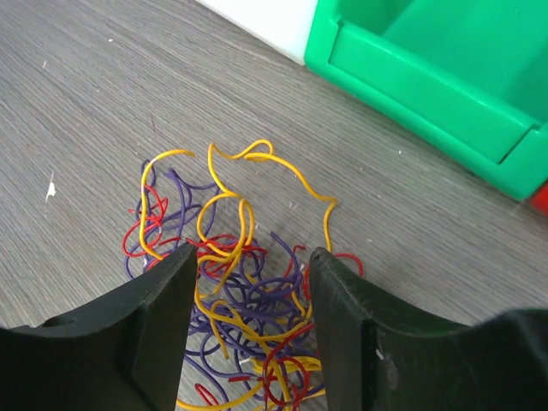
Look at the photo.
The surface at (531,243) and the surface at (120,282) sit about 22.0 centimeters from each other.
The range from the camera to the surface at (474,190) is 18.0 centimeters.
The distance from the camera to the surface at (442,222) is 18.1 centimeters.
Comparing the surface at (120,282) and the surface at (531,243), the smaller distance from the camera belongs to the surface at (531,243).
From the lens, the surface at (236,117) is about 23.3 centimeters away.
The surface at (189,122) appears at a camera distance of 24.4 centimeters.
